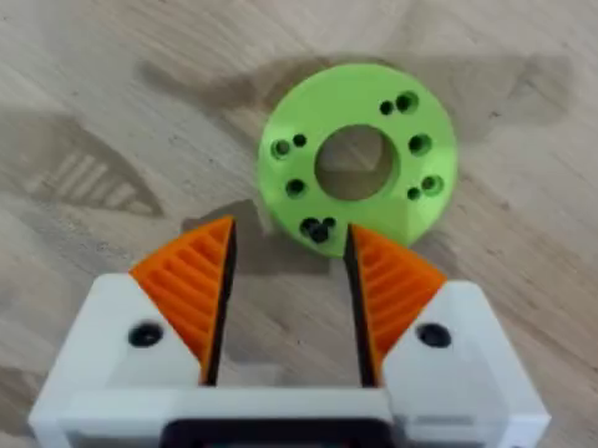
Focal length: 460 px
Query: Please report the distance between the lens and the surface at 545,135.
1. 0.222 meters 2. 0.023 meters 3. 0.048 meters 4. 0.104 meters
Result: 1
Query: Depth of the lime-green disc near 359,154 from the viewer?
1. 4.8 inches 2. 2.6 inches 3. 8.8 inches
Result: 3
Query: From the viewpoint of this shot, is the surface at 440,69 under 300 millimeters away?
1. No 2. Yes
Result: 2
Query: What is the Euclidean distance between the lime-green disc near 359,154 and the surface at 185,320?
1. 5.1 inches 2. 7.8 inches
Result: 1
